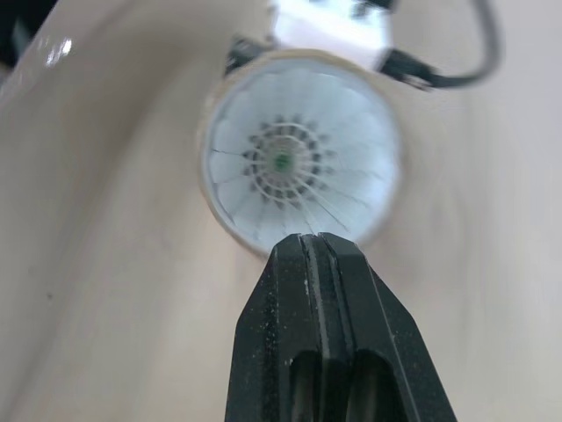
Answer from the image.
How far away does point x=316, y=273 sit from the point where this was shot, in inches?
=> The camera is 3 in from point x=316, y=273.
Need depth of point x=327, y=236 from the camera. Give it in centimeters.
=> Depth: 8 cm.
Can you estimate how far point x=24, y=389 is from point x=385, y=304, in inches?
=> My estimate is 8 in.
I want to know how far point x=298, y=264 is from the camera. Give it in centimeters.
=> The camera is 7 cm from point x=298, y=264.
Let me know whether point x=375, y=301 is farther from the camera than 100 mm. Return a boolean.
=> false
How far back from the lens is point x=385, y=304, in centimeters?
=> The depth is 7 cm.
